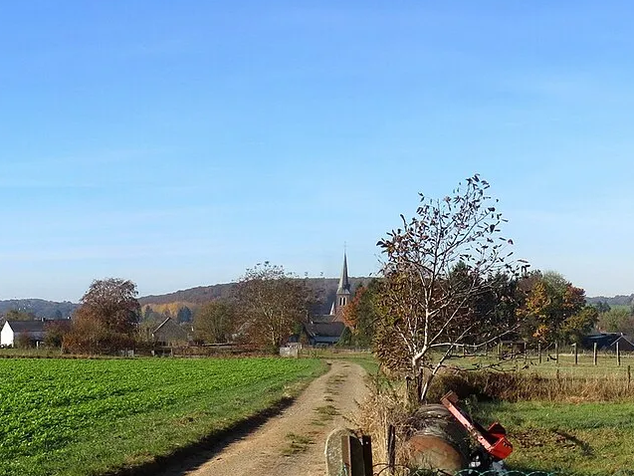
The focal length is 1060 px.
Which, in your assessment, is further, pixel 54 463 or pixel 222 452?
pixel 222 452

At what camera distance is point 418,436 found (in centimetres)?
1117

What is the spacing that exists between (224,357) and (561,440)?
54232 mm

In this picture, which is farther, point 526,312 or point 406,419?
point 526,312

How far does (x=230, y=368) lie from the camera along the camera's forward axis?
4996 cm

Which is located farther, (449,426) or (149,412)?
(149,412)

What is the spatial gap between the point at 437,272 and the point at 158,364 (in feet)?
125

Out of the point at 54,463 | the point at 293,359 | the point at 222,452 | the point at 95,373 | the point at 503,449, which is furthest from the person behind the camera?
the point at 293,359

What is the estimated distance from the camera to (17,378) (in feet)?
121

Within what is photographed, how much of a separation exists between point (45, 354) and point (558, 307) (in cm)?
3495

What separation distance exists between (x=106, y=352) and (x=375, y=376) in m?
53.5

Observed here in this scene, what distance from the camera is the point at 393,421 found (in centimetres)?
1142

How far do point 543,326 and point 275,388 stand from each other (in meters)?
10.9

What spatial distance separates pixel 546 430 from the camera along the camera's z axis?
18468 millimetres

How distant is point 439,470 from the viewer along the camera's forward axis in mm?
10513

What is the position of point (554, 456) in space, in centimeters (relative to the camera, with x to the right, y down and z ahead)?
(350, 322, 1549)

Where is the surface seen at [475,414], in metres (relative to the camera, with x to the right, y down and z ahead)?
(3.43, 3.83, 22.81)

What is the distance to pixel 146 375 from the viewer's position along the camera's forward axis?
41.4 metres

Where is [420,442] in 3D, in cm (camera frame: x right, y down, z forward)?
(108, 214, 1103)

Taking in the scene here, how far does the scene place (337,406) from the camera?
26978 millimetres

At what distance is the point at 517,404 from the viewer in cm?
2698

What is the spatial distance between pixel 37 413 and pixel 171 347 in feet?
182

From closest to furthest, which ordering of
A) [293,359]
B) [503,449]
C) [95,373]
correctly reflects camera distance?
[503,449], [95,373], [293,359]
